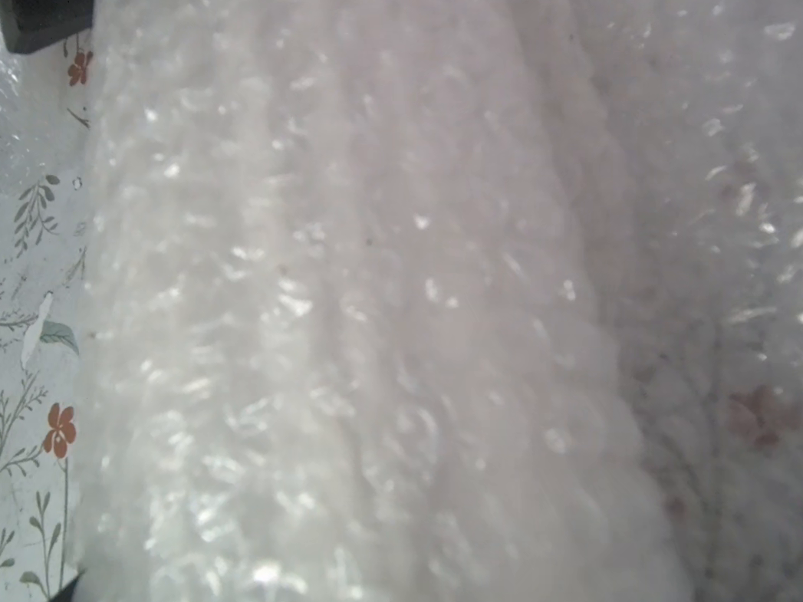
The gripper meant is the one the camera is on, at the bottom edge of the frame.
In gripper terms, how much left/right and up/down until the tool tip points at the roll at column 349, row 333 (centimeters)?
left 0.2 and up 5.8
